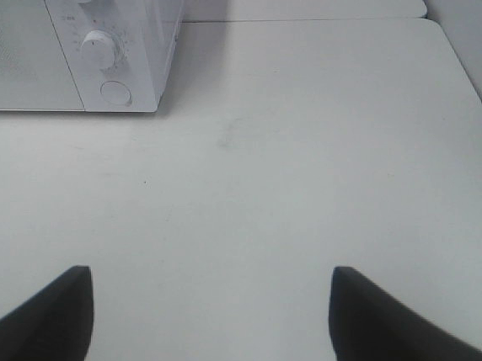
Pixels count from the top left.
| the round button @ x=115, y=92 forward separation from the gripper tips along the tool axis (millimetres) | 412 |
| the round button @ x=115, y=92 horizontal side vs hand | left |
